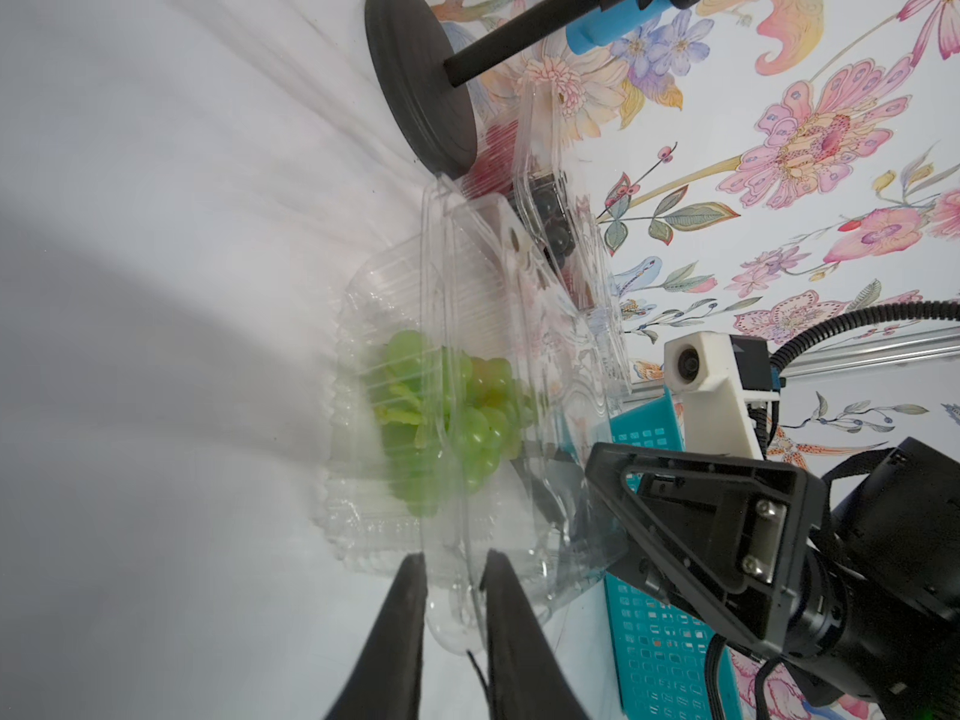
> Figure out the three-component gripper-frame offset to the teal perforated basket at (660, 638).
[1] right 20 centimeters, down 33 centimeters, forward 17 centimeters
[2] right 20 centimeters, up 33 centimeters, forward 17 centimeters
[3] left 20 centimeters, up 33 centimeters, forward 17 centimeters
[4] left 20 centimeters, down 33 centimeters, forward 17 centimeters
[1] right 20 centimeters, down 33 centimeters, forward 17 centimeters
